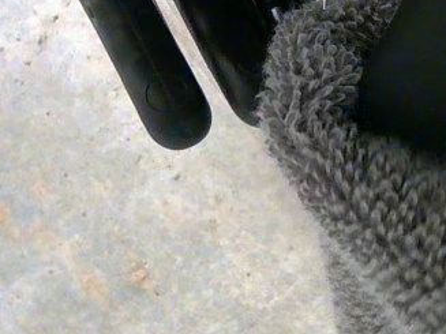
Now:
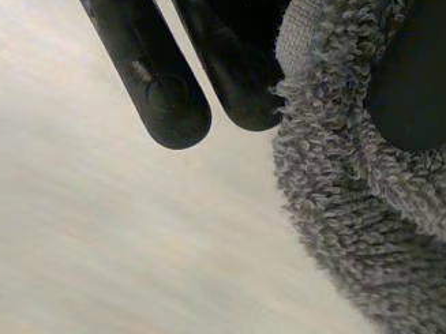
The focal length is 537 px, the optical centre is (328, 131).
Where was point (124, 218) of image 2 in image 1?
[147, 182]
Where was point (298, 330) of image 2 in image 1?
[253, 285]
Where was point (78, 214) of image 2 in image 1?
[114, 173]
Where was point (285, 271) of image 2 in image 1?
[253, 243]
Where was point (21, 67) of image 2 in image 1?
[91, 56]
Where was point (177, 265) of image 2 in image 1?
[178, 223]
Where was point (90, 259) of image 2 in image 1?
[117, 206]
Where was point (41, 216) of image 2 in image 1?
[88, 168]
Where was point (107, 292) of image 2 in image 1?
[125, 231]
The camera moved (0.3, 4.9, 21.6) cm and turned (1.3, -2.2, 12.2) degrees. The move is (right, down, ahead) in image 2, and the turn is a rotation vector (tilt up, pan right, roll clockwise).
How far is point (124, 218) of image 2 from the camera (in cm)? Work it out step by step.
Match in image 1: (147, 182)
Lens distortion: small
With the camera's turn undone = (147, 182) rotated by (-1.3, 2.2, -12.2) degrees = (185, 228)
Parallax in x = 185 - 124 = 61 px
Pixels from centre = 185 - 328 = -143 px
Depth = (focal length * move right - pixels from centre * move ahead) / parallax = (537 * 0.3 - (-143) * 21.6) / 61 = (161.1 - (-3088.8)) / 61 = 3249.9 / 61 = 53.3 cm
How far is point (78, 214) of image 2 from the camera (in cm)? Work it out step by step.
Match in image 1: (114, 173)
Lens distortion: small
With the camera's turn undone = (114, 173) rotated by (-1.3, 2.2, -12.2) degrees = (152, 226)
Parallax in x = 152 - 78 = 74 px
Pixels from centre = 152 - 328 = -176 px
Depth = (focal length * move right - pixels from centre * move ahead) / parallax = (537 * 0.3 - (-176) * 21.6) / 74 = (161.1 - (-3801.6)) / 74 = 3962.7 / 74 = 53.5 cm
